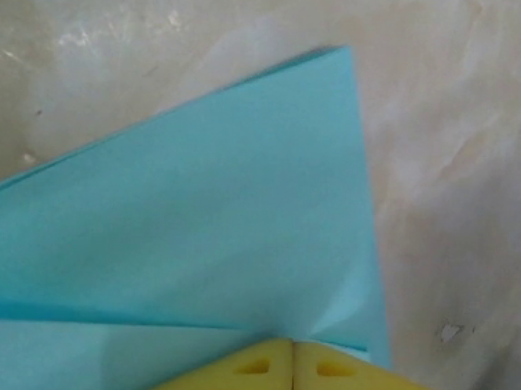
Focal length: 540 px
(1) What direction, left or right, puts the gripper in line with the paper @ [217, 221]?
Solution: left
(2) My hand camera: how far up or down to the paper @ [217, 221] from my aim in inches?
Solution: up: 1.2 inches
